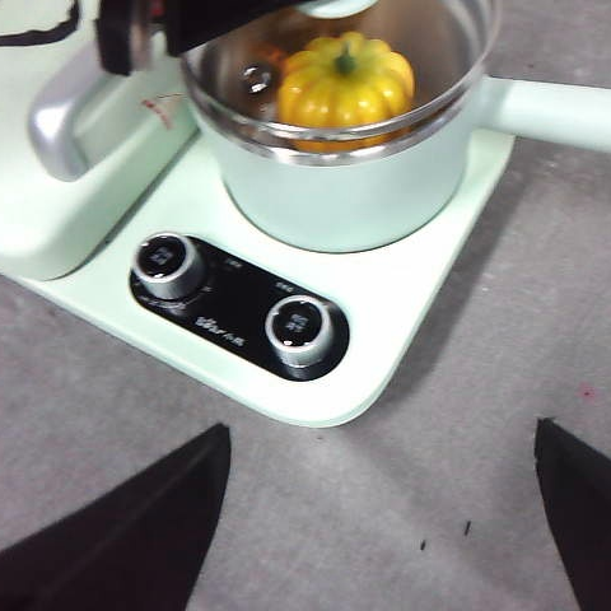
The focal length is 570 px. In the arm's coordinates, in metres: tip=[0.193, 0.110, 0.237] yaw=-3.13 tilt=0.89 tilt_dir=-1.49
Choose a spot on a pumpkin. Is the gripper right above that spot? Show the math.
Pumpkin: at (346, 82)
Going straight down, the gripper lands at: (413, 557)
Error right in the picture ≈ -0.027 m
Error up in the picture ≈ 0.230 m
Picture right, in the arm's axes = (cos(yaw), sin(yaw)) = (cos(-3.13), sin(-3.13)) = (-1.000, -0.012)
Picture up, in the arm's axes = (-sin(yaw), cos(yaw)) = (0.012, -1.000)
Move = error right × picture right + error up × picture up = -0.027 × (-1.000, -0.012) + 0.230 × (0.012, -1.000) = (0.030, -0.230) m
New position = tip + move = (0.193, 0.110) + (0.030, -0.230) = (0.223, -0.120) m
Distance to move = √(0.030² + (-0.230)²) = 0.232 m
Lined up (within 0.02 m)? 0.232 ≥ 0.02, so no
